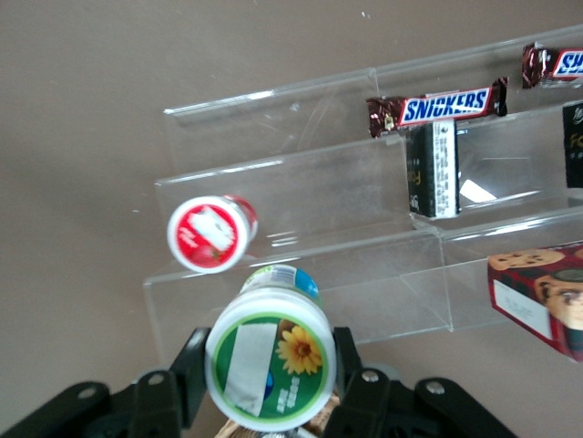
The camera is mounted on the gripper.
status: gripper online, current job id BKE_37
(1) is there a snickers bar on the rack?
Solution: yes, there is
(2) What's the distance from my viewpoint to the surface at column 16, row 289, in centimeters?
Solution: roughly 43.2 cm
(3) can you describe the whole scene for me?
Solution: a clear plastic tiered rack sits on a plain grayish-brown surface, holding snickers bars, dark boxes, a cookie box and a small red-and-white container. in the foreground, a white container with a green label and a yellow flower is between the black fingers of a gripper.
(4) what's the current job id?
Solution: BKE_37
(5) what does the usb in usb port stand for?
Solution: universal serial bus
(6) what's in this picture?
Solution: a black gripper is at a white container with a green flower label, in front of a clear tiered rack holding snacks.
(7) Tell me which of the small white-and-green gum bottle seen at column 271, row 366 and the surface at column 142, row 313 sits nearer to the lens.
Solution: the small white-and-green gum bottle seen at column 271, row 366
